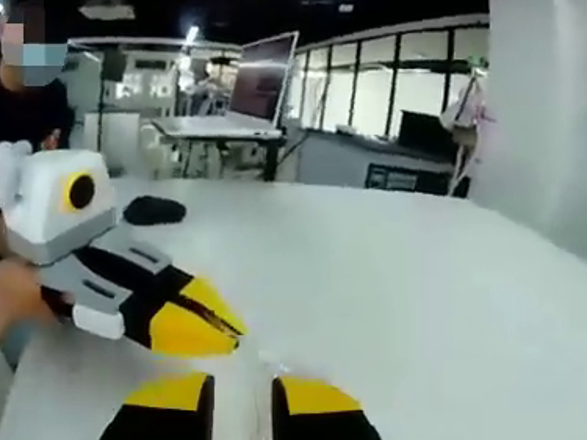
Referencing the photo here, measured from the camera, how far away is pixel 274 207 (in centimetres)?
67.1

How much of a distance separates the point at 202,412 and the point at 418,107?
4447mm

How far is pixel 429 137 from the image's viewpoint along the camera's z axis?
128.71 inches

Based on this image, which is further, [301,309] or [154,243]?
[154,243]

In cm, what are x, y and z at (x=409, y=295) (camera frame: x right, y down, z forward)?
(15.6, 9.7, 41.1)

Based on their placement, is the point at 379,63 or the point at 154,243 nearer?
the point at 154,243

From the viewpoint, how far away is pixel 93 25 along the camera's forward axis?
3949mm

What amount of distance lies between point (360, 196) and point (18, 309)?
2.708ft

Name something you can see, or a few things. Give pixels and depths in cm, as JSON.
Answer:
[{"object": "broad white table", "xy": [465, 304], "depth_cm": 40.5}]

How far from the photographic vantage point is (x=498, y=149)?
2.420 m

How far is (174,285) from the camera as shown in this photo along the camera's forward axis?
0.647 feet

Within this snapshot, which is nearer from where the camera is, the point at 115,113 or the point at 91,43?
the point at 115,113

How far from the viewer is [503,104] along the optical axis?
233.9 cm

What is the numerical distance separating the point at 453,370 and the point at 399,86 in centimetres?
454.8

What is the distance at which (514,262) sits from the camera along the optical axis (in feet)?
2.010

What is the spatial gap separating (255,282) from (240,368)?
0.142 metres

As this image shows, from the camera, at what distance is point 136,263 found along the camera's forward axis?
0.664 ft

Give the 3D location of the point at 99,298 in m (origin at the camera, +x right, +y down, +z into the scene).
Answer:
(-0.115, 0.048, 0.169)
